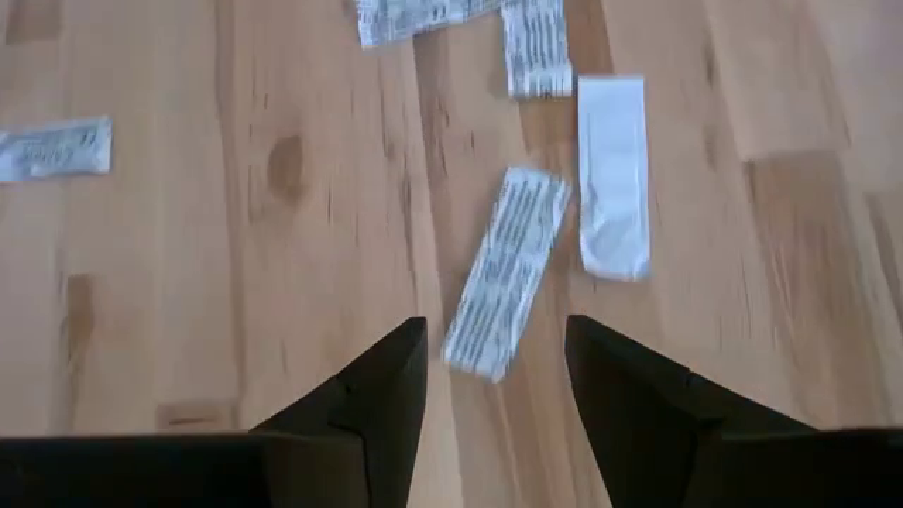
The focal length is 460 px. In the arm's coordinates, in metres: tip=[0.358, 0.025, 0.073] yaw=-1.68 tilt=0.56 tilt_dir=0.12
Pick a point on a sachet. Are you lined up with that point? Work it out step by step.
Sachet: pixel (507, 271)
Spot straight below the gripper: (514, 335)
Gap right in the image ~ -0.003 m
Gap up in the image ~ 0.026 m
Image right, in the arm's axes = (cos(yaw), sin(yaw)) = (cos(-1.68), sin(-1.68)) = (-0.109, -0.994)
Image up, in the arm's axes = (-sin(yaw), cos(yaw)) = (0.994, -0.109)
Move = gap right * image right + gap up * image up = -0.003 * (-0.109, -0.994) + 0.026 * (0.994, -0.109) = (0.026, 0.000) m
Target = tip + move = (0.358, 0.025) + (0.026, 0.000) = (0.384, 0.025) m
Distance to move = sqrt(0.026**2 + 0.000**2) = 0.026 m
Lined up (within 0.02 m)? 0.026 >= 0.02, so no
